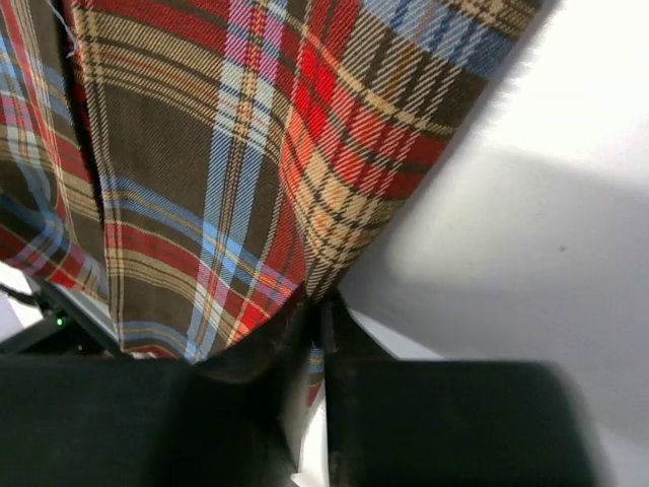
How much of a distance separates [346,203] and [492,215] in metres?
0.04

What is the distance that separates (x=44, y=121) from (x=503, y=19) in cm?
22.0

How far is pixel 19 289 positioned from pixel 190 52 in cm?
50.1

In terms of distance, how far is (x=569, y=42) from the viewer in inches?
2.94

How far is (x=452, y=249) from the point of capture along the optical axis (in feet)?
0.36

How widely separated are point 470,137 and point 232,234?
100 mm

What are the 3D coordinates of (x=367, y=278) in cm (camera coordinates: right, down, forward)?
(1.2, 1.3, 13.6)

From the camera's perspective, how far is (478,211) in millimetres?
101

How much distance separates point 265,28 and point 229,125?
3.6cm

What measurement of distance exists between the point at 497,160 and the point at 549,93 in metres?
0.02

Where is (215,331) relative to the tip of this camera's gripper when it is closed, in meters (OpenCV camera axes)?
(-0.055, 0.027, 0.054)

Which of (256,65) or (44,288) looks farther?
(44,288)

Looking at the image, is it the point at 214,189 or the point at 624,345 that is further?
the point at 214,189

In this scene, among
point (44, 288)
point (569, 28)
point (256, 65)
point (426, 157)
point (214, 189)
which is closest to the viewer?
point (569, 28)

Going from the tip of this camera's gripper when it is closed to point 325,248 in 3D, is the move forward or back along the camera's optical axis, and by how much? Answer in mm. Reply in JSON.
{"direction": "back", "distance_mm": 38}

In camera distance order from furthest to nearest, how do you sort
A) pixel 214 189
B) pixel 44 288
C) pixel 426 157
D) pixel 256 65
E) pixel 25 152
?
1. pixel 44 288
2. pixel 25 152
3. pixel 214 189
4. pixel 256 65
5. pixel 426 157

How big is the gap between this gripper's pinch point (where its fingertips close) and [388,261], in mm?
35

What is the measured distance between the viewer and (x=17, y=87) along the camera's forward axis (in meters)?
0.20

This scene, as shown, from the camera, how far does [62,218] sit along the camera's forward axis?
26.0 centimetres

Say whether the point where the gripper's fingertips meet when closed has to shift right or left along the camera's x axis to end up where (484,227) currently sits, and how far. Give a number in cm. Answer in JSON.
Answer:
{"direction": "right", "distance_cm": 4.5}

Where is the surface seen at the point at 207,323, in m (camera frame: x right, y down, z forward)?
(-0.066, 0.043, 0.206)

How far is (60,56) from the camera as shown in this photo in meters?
0.17

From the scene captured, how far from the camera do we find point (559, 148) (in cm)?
8.4

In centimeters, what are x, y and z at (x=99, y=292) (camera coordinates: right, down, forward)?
(-16.1, 3.6, 27.2)

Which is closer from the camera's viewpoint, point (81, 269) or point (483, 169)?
point (483, 169)

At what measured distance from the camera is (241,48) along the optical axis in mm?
114

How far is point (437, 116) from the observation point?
8.5 cm
